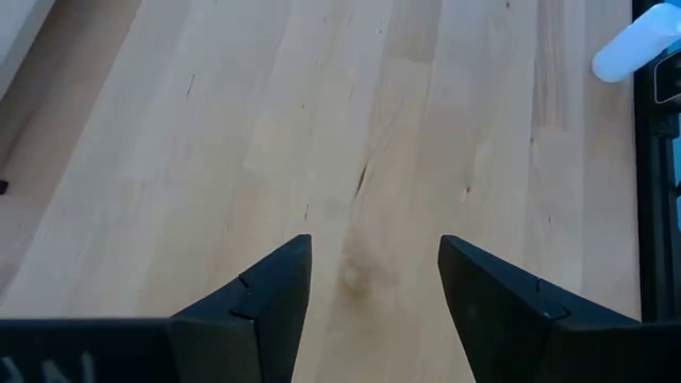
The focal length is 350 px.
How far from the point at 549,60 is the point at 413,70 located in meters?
0.13

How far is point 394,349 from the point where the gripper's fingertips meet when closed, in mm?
170

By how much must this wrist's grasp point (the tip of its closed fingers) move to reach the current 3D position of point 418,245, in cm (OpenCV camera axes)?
(4.9, 2.1, 16.1)

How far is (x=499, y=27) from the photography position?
32.9cm

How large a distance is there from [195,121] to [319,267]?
0.16 metres

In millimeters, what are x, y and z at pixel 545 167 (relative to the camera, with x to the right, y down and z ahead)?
(172, -23, 292)

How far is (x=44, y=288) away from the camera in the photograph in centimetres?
25.4

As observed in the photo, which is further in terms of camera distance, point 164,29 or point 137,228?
point 164,29

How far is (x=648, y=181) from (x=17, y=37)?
1.712 feet

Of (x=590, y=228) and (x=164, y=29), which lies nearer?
(x=590, y=228)

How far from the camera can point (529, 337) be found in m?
0.06

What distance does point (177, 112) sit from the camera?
11.62 inches

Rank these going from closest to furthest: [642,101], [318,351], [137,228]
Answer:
1. [318,351]
2. [137,228]
3. [642,101]

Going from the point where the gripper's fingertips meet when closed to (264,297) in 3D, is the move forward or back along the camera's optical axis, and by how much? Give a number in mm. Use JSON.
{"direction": "back", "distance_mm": 43}

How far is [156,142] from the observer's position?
287mm

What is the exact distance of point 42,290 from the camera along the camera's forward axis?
25.3 cm

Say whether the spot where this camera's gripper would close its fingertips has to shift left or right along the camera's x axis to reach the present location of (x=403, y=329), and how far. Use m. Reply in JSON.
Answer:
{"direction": "right", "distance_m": 0.034}

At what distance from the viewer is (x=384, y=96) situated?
305mm

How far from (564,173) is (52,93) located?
1.468 ft

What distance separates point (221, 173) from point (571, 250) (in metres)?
0.29

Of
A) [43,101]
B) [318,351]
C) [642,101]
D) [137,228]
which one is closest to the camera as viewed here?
[318,351]

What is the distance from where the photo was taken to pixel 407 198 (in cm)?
28.0

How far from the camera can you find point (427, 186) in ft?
0.93

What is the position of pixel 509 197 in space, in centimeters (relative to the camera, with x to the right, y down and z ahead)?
(13.7, 0.2, 28.3)

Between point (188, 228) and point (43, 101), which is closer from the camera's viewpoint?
point (188, 228)

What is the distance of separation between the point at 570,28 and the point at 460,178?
0.20 m

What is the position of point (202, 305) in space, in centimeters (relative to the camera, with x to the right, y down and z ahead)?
(-2.6, 2.1, 6.3)
